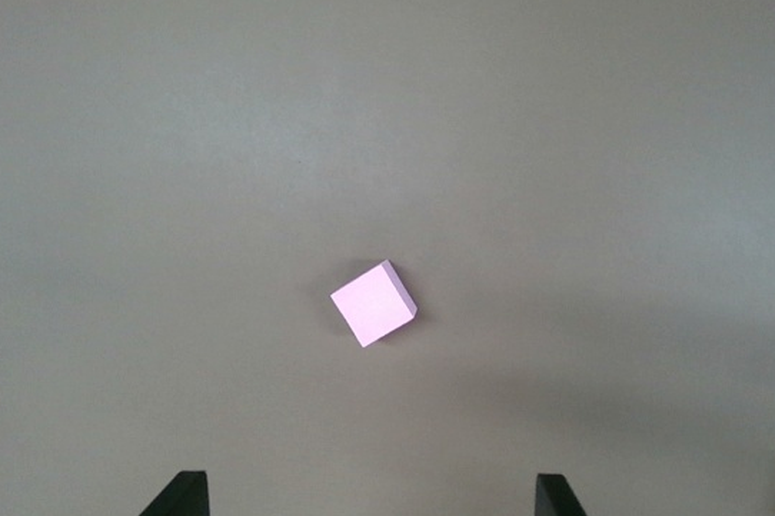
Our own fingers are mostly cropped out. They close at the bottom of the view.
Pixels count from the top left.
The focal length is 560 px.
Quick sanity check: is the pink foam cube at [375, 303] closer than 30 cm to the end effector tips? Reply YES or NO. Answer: NO
